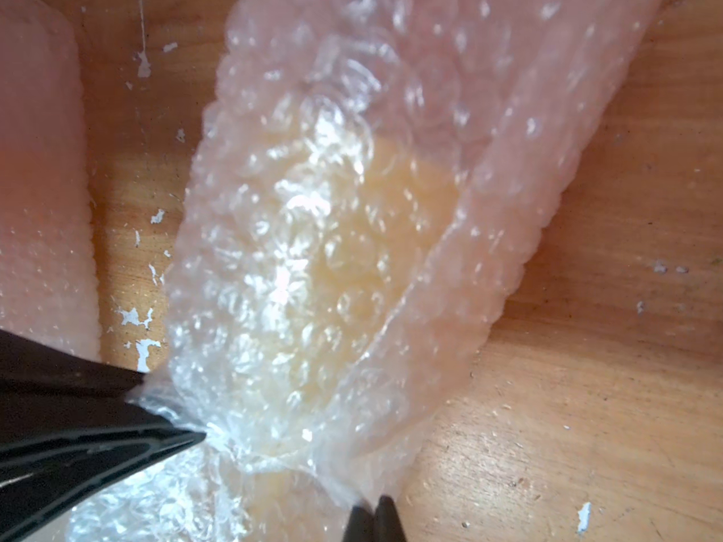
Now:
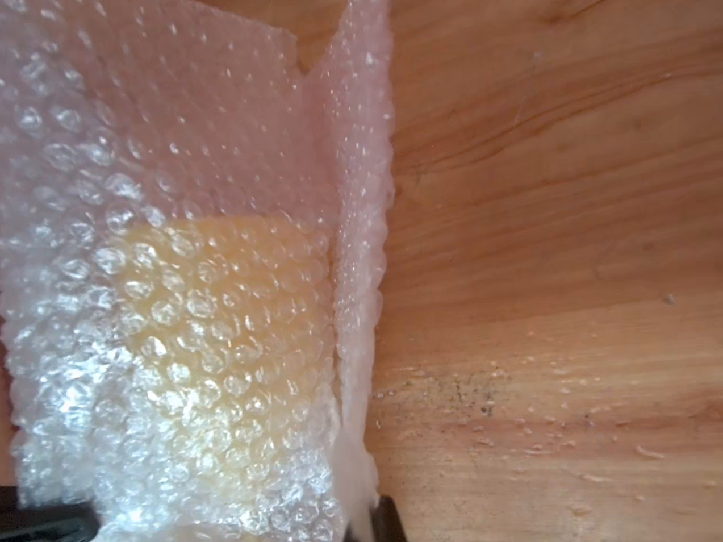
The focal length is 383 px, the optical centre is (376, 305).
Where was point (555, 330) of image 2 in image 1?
out of view
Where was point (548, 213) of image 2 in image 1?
out of view
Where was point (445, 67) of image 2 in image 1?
out of view
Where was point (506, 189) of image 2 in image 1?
out of view
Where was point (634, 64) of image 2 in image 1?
out of view
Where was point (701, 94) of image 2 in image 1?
out of view
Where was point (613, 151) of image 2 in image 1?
out of view
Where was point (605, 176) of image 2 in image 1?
out of view
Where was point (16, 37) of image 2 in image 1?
out of view
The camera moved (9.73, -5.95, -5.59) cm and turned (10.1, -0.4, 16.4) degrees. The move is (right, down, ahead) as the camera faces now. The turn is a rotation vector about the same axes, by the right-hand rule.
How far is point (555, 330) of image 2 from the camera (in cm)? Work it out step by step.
Same point in image 1: out of view, so can't triangulate
Estimated depth ≈ 16.7 cm
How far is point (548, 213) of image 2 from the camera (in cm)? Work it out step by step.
Same point in image 1: out of view, so can't triangulate
Estimated depth ≈ 16.6 cm
